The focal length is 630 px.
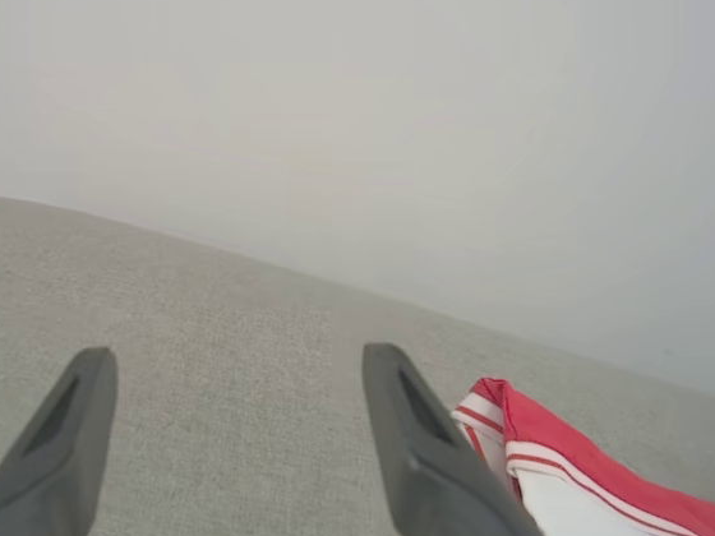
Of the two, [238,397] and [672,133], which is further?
[672,133]

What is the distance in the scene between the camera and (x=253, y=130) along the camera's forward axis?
0.632 metres

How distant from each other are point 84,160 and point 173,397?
452 mm

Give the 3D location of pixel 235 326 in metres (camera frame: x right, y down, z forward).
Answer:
(-0.067, 0.032, 0.338)

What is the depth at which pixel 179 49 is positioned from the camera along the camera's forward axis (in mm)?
591

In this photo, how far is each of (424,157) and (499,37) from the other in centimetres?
12.9

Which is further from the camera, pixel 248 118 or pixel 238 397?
pixel 248 118

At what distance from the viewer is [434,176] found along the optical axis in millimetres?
660

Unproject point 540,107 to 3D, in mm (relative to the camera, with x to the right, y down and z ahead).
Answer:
(171, -153, 630)

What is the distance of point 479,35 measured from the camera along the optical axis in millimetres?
599

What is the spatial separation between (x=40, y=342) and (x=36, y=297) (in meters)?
0.040

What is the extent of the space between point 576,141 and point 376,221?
207mm

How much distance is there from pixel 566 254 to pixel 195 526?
0.556 metres

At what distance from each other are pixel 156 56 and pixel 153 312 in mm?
363

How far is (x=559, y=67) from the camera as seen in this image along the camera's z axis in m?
0.612

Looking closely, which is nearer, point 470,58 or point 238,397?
point 238,397

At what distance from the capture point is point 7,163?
63.6 centimetres

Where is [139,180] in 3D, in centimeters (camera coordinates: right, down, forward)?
(-23.6, -9.6, 65.2)

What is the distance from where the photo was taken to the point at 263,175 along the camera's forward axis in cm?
65.4

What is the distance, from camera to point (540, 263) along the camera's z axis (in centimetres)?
70.5

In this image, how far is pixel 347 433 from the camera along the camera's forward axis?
0.294 metres
